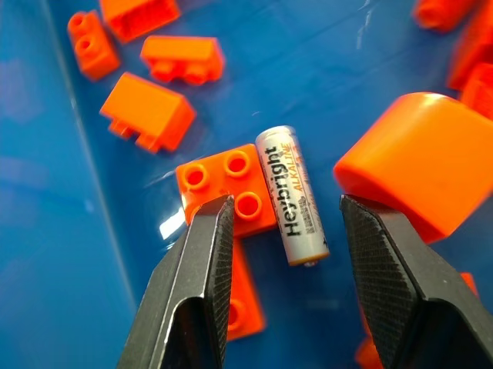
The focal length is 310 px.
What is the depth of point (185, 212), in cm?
11.4
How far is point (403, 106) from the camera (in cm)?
9.3
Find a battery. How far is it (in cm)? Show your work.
Location: (292, 197)
Endpoints: (273, 128), (311, 264)
Size in the image = √((311 - 273)² + (264 - 128)²) = 141 px
Physical size ≈ 5.2 cm
Depth = focal length × physical size / size in the image = 310 × 5.2 / 141 = 11.4 cm
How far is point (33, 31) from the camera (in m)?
0.157
